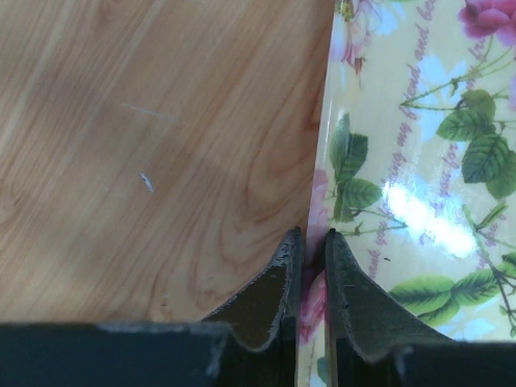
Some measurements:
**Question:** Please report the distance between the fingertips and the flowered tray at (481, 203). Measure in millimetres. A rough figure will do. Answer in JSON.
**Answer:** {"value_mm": 56}

